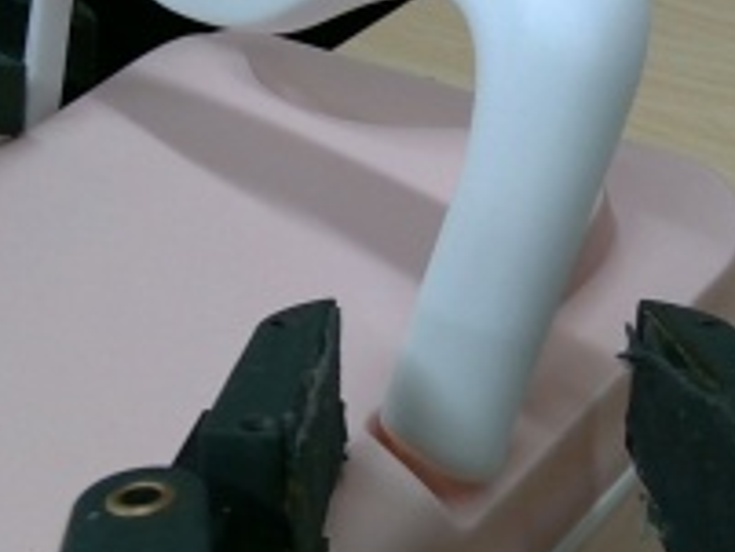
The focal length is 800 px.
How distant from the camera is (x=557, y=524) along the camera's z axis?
108mm

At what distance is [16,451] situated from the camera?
13.7 cm

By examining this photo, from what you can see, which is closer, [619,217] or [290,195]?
[619,217]

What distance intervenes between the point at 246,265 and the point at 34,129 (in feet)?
0.36

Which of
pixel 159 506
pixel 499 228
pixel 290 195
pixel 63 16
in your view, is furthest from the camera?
pixel 63 16

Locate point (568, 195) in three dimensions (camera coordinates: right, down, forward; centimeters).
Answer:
(2.4, -1.0, 9.5)

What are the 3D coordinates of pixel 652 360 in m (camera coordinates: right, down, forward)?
(0.033, 0.010, 0.090)

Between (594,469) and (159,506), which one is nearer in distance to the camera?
(159,506)

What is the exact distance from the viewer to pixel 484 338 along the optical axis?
9.1 cm

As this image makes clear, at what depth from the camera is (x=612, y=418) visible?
0.12 m

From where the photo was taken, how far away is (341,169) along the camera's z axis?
0.613 ft

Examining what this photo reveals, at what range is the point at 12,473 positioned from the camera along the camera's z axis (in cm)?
13.1

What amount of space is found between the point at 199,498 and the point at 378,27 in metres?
0.57

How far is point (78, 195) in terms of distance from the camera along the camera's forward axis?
0.21 m

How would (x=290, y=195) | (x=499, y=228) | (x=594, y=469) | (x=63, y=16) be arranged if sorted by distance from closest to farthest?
(x=499, y=228) → (x=594, y=469) → (x=290, y=195) → (x=63, y=16)

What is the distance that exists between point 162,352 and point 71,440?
0.95 inches

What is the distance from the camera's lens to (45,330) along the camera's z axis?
17.0cm

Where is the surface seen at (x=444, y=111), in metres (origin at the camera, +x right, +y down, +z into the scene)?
(0.019, -0.040, 0.195)

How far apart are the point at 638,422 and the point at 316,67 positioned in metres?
0.16

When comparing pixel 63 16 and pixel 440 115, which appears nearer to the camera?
pixel 440 115

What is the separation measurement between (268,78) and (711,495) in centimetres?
18.2

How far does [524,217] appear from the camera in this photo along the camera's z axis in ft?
0.29

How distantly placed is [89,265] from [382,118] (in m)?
0.08
